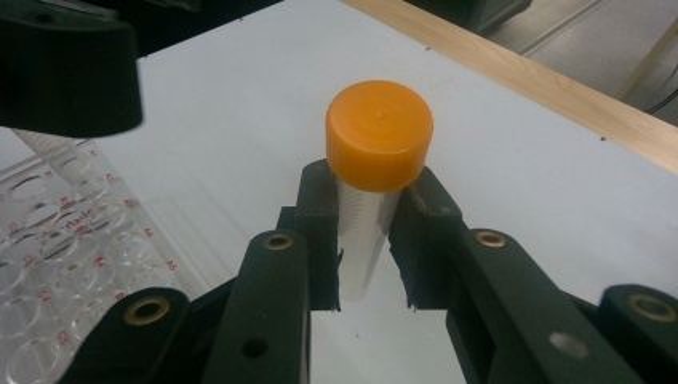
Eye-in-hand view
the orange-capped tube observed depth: 2.2 inches
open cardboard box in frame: no
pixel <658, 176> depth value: 11.3 inches
